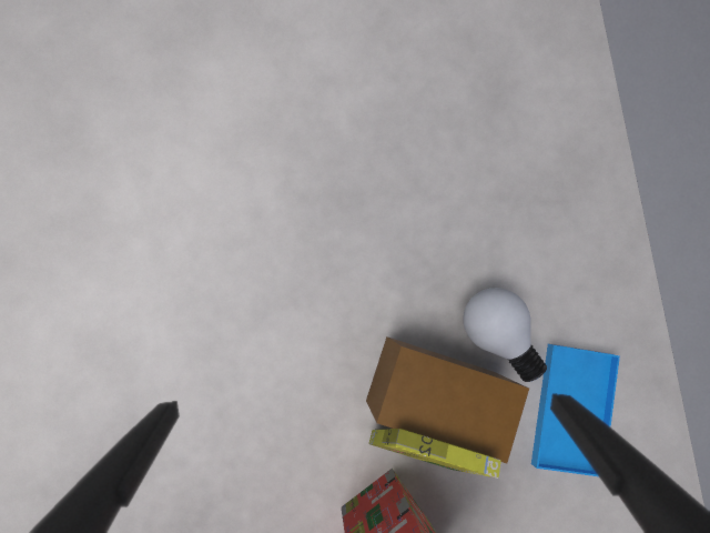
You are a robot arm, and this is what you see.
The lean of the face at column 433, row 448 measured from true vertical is 71°.
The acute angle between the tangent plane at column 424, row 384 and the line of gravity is 90°.
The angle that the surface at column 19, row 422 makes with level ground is 0°.
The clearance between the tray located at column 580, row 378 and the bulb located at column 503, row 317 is 0.8 inches.
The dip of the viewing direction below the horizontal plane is 84°.
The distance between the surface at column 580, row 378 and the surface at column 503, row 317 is 5.2 inches.
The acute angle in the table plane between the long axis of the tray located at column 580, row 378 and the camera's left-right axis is 80°.
